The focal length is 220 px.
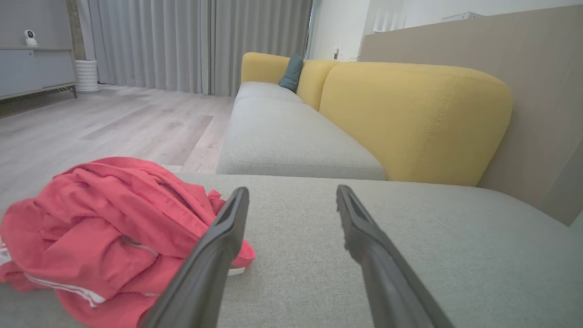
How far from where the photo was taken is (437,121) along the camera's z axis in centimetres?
64.8

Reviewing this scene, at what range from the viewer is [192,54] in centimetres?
326.3

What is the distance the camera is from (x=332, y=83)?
1445mm

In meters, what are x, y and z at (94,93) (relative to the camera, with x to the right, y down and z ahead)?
(-2.420, -0.995, 2.624)

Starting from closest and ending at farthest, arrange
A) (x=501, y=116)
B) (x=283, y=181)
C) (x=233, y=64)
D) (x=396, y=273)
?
(x=396, y=273)
(x=283, y=181)
(x=501, y=116)
(x=233, y=64)

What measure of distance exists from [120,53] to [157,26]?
0.688 meters

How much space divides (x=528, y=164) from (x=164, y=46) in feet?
13.251

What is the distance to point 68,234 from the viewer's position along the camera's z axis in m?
0.193

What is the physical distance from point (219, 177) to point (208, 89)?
3501 millimetres

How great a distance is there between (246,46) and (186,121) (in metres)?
2.013

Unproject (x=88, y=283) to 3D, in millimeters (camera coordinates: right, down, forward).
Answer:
(-178, 96, 186)

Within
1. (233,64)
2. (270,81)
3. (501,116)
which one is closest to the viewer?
(501,116)

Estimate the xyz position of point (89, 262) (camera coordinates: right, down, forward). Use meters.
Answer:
(-0.173, 0.076, 0.183)

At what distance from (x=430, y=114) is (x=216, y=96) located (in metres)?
3.365

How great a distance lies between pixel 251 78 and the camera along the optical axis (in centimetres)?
276.0

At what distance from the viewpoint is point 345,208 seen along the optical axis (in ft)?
0.299

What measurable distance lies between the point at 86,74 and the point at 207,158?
2423 millimetres

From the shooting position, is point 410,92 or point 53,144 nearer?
point 410,92

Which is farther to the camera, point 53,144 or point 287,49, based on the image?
point 287,49

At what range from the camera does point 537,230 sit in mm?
434

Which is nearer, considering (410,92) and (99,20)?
(410,92)

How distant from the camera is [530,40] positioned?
64.7cm

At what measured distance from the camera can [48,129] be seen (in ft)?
4.839
